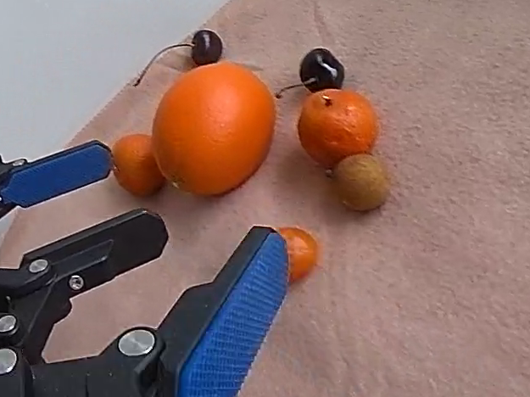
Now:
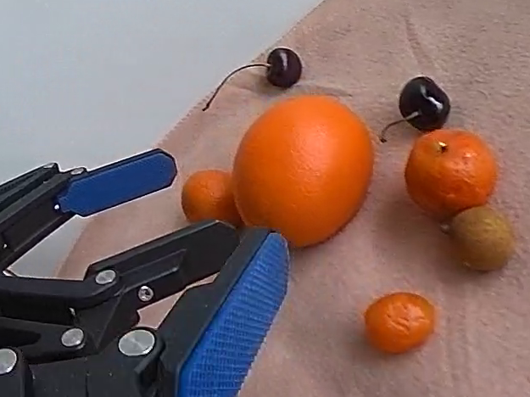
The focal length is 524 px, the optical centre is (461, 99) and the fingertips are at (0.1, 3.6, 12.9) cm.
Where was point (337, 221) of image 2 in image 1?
[241, 172]
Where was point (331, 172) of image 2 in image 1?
[238, 129]
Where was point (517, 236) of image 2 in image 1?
[394, 181]
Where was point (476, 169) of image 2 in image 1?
[356, 120]
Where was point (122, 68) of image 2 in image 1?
[64, 47]
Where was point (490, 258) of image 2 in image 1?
[365, 196]
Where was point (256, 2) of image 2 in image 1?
out of view
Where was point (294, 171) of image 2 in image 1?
[205, 128]
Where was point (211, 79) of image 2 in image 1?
[141, 57]
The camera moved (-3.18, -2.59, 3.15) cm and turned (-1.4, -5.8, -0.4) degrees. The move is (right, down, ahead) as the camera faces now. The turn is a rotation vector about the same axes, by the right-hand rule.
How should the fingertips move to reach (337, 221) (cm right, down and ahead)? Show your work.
Same point in image 1: (241, 172)
Lens distortion: significant, but it mostly cancels in the depth
Corrected for the turn = (241, 172) rotated by (1.4, 5.8, 0.4) degrees = (301, 155)
Shift in y = 155 - 221 = -66 px
Pixels from centre = 155 - 99 = 56 px
Depth = (focal length * move down - pixels from centre * move ahead) / shift = (524 * (-2.59) - 56 * 3.15) / (-66) = (-1357.16 - 176.4) / (-66) = -1533.56 / (-66) = 23.2 cm
Right of the camera: about -5.8 cm
Down from the camera: about 5.7 cm
Offset = (right, down, depth) - fingertips = (-5.8, 5.7, 23.2) - (0.1, 3.6, 12.9) = (-5.9, 2.1, 10.3) cm
Between the fingers? no
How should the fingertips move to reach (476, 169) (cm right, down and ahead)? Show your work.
Same point in image 1: (356, 120)
Lens distortion: small
Corrected for the turn = (356, 120) rotated by (1.4, 5.8, 0.4) degrees = (410, 106)
Shift in x = 410 - 476 = -66 px
Pixels from centre = 410 - 461 = -51 px
Depth = (focal length * move right - pixels from centre * move ahead) / shift = (524 * (-3.18) - (-51) * 3.15) / (-66) = (-1666.32 - (-160.65)) / (-66) = -1505.67 / (-66) = 22.8 cm
Right of the camera = (x - centre x) * depth / focal length = (476 - 461) * 22.8 / 524 = 0.7 cm
Down from the camera = (y - centre y) * depth / focal length = (169 - 99) * 22.8 / 524 = 3.0 cm
Offset = (right, down, depth) - fingertips = (0.7, 3.0, 22.8) - (0.1, 3.6, 12.9) = (0.6, -0.6, 9.9) cm
Between the fingers? no
